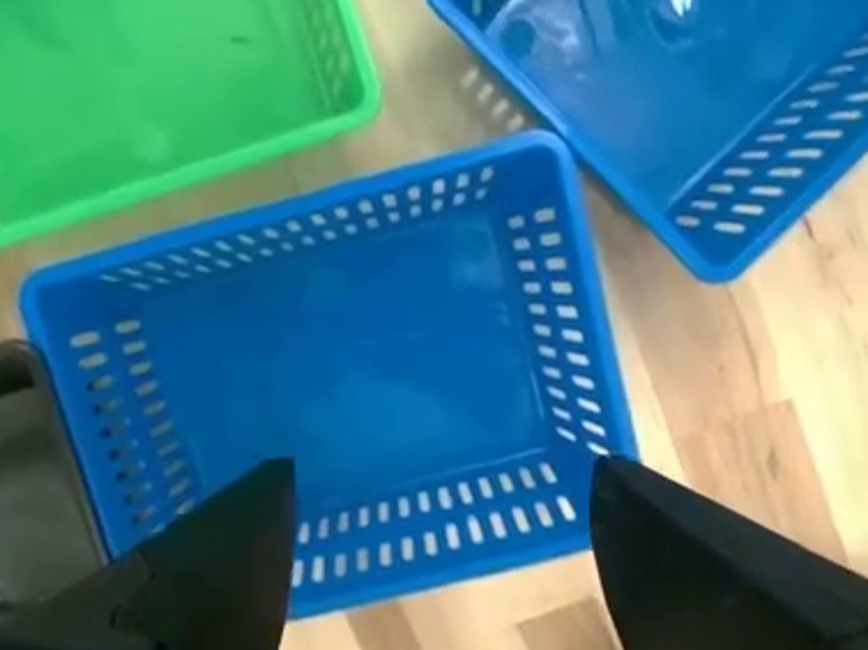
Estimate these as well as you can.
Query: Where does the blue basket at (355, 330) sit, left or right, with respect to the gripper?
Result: left
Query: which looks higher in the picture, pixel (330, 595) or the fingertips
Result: the fingertips
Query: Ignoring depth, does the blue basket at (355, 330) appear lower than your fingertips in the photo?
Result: no
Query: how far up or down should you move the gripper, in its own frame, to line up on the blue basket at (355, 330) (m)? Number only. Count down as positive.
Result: 0.026
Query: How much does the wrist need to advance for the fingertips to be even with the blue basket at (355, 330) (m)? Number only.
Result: 0.151
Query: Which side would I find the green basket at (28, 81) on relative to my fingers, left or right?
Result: left
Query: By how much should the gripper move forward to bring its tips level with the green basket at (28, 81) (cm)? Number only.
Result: 17.3
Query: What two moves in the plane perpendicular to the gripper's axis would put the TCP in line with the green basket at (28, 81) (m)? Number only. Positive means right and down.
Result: (-0.129, -0.055)
